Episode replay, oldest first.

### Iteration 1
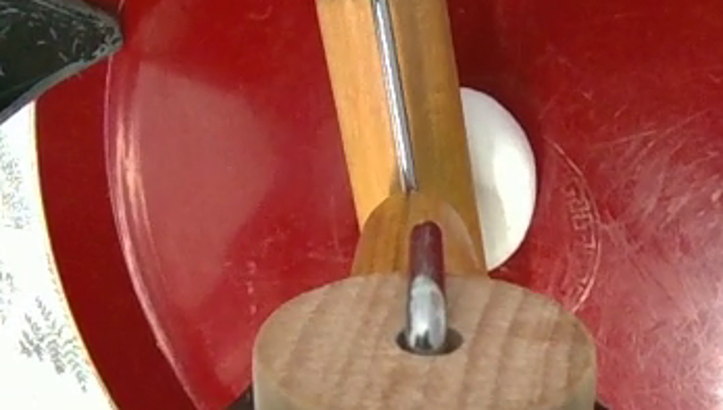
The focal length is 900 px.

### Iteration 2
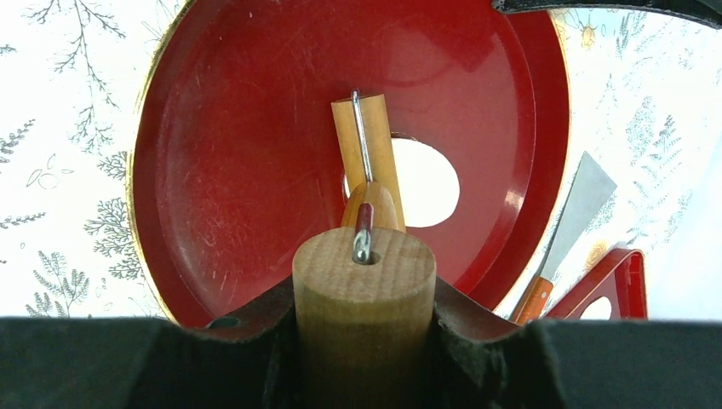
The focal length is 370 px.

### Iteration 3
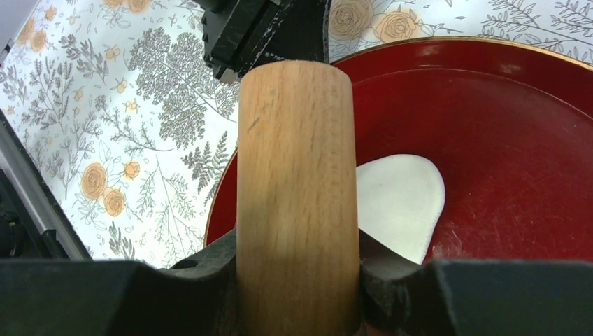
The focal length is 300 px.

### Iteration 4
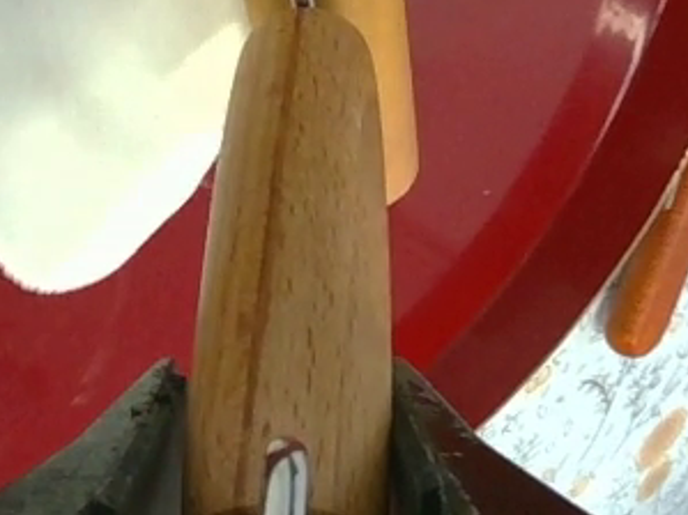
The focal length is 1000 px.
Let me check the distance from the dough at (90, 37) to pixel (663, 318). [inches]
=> 10.8
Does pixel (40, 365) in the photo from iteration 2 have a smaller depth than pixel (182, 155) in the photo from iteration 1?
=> Yes
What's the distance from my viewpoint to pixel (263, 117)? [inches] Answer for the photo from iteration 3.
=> 3.4
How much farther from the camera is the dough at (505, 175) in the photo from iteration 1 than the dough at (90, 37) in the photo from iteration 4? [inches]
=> 2.1
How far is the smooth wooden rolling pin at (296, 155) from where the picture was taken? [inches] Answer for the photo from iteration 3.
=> 3.2
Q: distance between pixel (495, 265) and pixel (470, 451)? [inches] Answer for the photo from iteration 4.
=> 8.7
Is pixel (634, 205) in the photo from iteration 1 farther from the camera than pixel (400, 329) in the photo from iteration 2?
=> Yes
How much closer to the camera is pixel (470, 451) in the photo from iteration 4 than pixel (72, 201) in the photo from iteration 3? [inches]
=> 9.0
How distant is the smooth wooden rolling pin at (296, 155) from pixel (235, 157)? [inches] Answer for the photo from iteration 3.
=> 6.2
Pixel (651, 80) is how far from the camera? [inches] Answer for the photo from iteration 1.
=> 9.1
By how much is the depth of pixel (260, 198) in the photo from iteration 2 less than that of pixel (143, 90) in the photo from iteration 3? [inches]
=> 3.8
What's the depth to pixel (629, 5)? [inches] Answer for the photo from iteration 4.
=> 11.6
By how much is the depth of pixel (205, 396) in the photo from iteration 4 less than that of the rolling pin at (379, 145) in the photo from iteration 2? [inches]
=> 3.6
